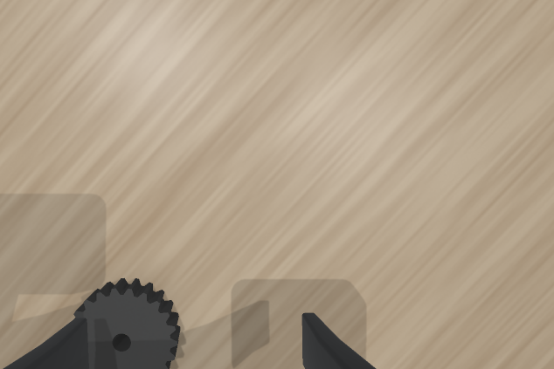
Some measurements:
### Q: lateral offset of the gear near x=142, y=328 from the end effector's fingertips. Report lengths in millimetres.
left 21 mm

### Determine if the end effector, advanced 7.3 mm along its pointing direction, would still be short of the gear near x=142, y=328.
yes

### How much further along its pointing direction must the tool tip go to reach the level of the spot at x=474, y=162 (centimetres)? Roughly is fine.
3 cm

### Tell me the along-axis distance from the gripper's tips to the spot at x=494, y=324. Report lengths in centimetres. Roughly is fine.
4 cm

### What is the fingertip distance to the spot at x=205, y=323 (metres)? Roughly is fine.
0.04 m

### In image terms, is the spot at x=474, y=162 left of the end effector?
no

